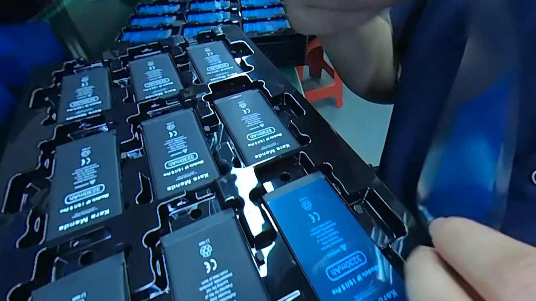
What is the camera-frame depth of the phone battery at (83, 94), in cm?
24.3
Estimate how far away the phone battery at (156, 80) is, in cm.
25.6
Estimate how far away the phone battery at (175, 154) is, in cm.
19.1
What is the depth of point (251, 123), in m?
0.20
